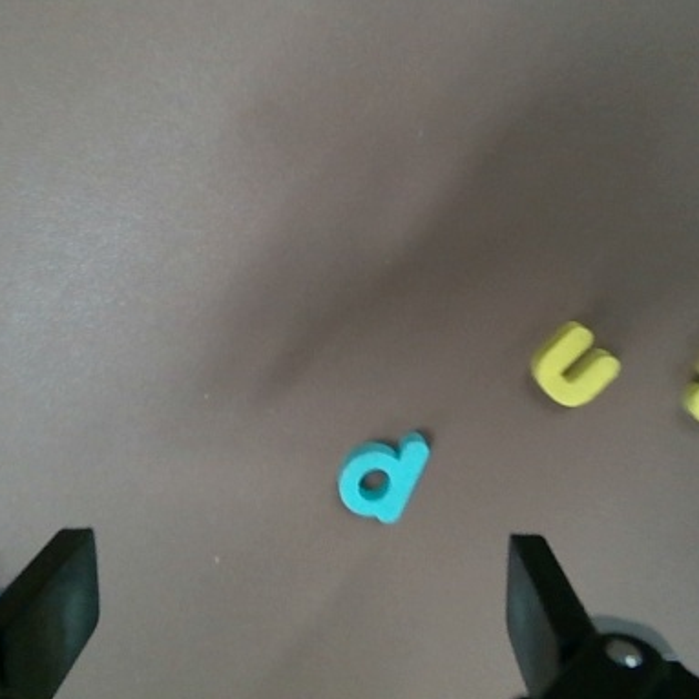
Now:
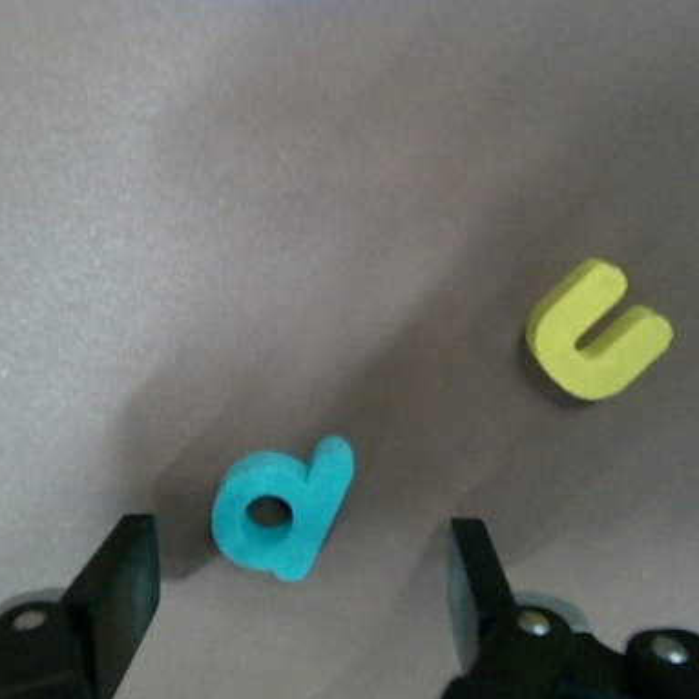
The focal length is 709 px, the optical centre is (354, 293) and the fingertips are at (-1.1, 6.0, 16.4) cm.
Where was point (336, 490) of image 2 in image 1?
[417, 466]
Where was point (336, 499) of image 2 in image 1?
[417, 471]
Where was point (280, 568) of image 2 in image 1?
[381, 515]
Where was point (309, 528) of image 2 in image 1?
[400, 489]
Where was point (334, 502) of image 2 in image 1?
[416, 473]
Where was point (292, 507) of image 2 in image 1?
[390, 476]
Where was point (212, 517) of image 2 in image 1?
[339, 482]
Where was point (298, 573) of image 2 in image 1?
[392, 518]
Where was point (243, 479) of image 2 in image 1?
[360, 458]
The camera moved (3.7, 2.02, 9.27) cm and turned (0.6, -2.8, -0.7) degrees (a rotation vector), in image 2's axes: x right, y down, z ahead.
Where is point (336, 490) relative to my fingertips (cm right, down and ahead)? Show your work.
Same point in image 1: (417, 466)
Lens distortion: small
With the camera's turn undone = (417, 466) rotated by (-0.6, 2.8, 0.7) degrees = (450, 476)
Disparity in x = 450 - 336 = 114 px
Pixels from centre = 450 - 354 = 96 px
Depth = (focal length * move right - pixels from centre * move ahead) / disparity = (709 * 3.7 - 96 * 9.27) / 114 = (2623.3 - 889.92) / 114 = 1733.38 / 114 = 15.2 cm
Right of the camera = (x - centre x) * depth / focal length = (336 - 354) * 15.2 / 709 = -0.4 cm
Down from the camera = (y - centre y) * depth / focal length = (490 - 293) * 15.2 / 709 = 4.2 cm
From the fingertips = (right, down, depth) - fingertips = (-0.4, 4.2, 15.2) - (-1.1, 6.0, 16.4) = (0.7, -1.8, -1.2) cm
Between the fingers? no
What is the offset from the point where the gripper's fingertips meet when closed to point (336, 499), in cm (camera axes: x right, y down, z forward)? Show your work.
Same point in image 1: (417, 471)
Lens distortion: small
With the camera's turn undone = (417, 471) rotated by (-0.6, 2.8, 0.7) degrees = (450, 481)
Disparity in x = 450 - 336 = 114 px
Pixels from centre = 450 - 354 = 96 px
Depth = (focal length * move right - pixels from centre * move ahead) / disparity = (709 * 3.7 - 96 * 9.27) / 114 = (2623.3 - 889.92) / 114 = 1733.38 / 114 = 15.2 cm
Right of the camera = (x - centre x) * depth / focal length = (336 - 354) * 15.2 / 709 = -0.4 cm
Down from the camera = (y - centre y) * depth / focal length = (499 - 293) * 15.2 / 709 = 4.4 cm
From the fingertips = (right, down, depth) - fingertips = (-0.4, 4.4, 15.2) - (-1.1, 6.0, 16.4) = (0.7, -1.6, -1.2) cm
Between the fingers? maybe
